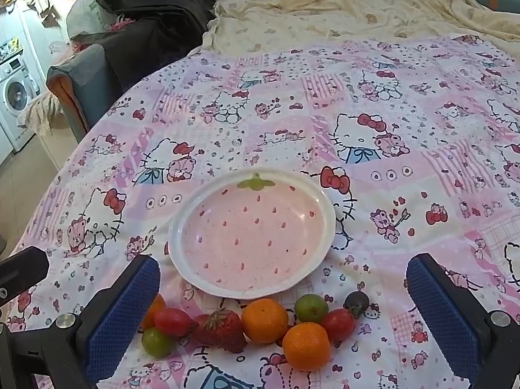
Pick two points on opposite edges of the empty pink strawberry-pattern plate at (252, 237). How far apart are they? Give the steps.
True size ~ 19.7 cm
Opposite edges: (170, 255), (334, 210)
Size in the image = sqrt((334 - 170)**2 + (255 - 210)**2) = 170 px
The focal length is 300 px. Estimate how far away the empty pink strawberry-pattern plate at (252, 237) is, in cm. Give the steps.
Depth = focal length * true size / size in the image = 300 * 19.7 / 170 = 34.8 cm
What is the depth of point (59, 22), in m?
2.25
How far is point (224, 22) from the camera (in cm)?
124.1
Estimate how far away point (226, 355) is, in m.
0.23
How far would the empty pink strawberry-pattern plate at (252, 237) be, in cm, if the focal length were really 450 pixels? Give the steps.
Depth = focal length * true size / size in the image = 450 * 19.7 / 170 = 52.1 cm
